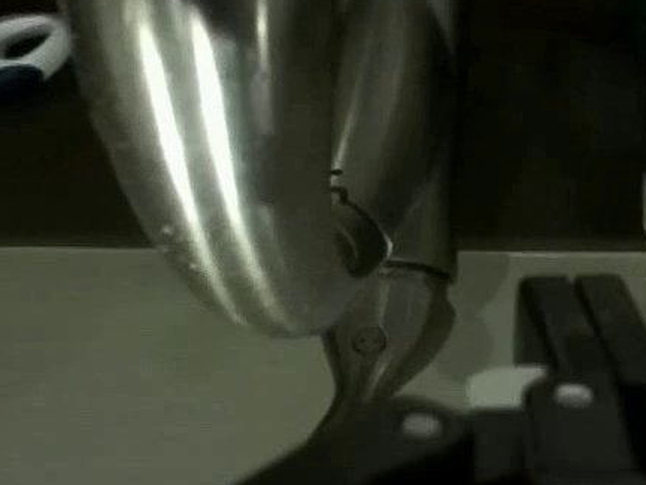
Along the camera's viewing axis, the spout near x=215, y=139 is 195mm out.
The faucet handle near x=391, y=332 appears at a camera distance of 375mm.
Taking depth into account, the faucet handle near x=391, y=332 and the spout near x=215, y=139 are 191mm apart.
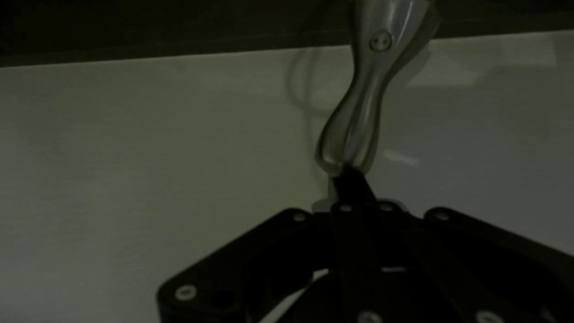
Along the camera's viewing axis, the point at x=111, y=238 is 305mm out.
The handle near x=357, y=111 appears at a camera distance of 154mm.
Taking depth into account, the handle near x=357, y=111 and the point at x=20, y=77 are 405mm apart.
